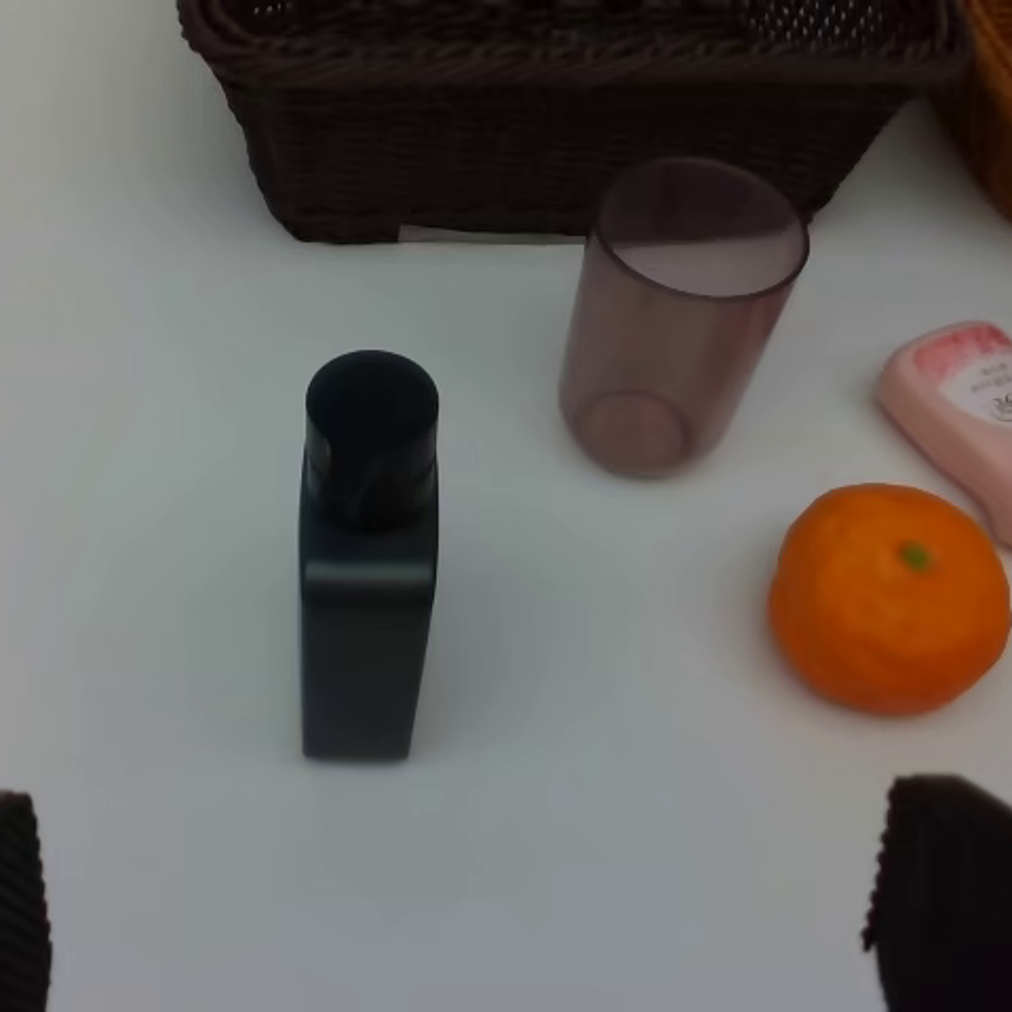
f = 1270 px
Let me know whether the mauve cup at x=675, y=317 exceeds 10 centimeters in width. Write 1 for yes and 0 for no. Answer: 0
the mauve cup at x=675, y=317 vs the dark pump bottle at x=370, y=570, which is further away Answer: the mauve cup
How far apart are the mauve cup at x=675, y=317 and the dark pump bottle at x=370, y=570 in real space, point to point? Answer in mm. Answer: 147 millimeters
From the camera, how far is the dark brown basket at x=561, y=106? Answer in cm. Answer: 46.8 centimeters
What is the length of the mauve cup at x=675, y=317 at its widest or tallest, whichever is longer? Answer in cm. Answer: 11.4 centimeters
